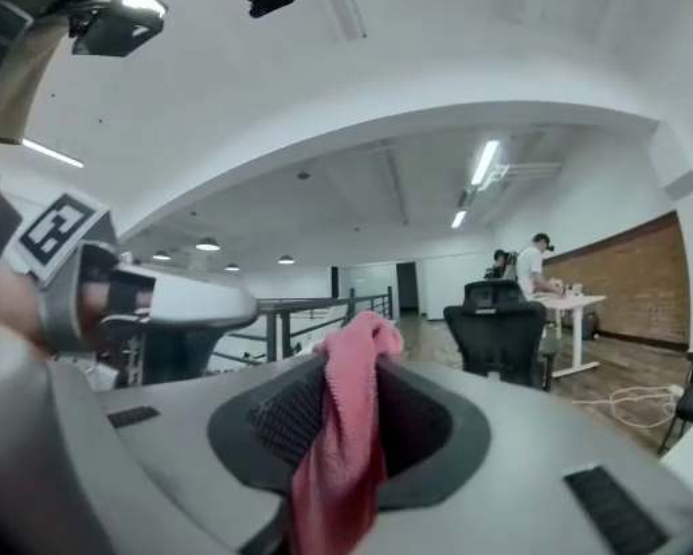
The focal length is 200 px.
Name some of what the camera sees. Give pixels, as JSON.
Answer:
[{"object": "pink cloth", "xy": [337, 475]}]

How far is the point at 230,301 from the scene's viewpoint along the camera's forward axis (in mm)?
141

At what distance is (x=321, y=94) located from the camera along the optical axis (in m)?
1.200

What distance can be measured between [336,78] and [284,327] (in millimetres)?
1974

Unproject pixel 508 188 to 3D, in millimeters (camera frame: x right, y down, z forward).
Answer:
(3461, -1803, 3287)

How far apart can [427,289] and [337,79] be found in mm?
5061

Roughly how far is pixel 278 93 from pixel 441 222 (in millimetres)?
5078

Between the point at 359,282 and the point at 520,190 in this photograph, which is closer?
the point at 520,190

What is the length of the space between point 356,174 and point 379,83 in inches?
97.58

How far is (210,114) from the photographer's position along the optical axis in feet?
5.299

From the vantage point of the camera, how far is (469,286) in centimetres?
93.6

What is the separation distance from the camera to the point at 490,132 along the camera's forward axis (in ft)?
6.643

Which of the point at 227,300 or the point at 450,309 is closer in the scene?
the point at 227,300

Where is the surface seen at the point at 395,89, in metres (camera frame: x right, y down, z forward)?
(0.323, -1.259, 0.990)

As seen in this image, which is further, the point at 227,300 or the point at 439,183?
the point at 439,183

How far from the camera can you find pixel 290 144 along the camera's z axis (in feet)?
4.085

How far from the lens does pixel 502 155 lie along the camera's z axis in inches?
95.13

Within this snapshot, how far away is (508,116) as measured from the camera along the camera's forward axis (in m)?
0.837
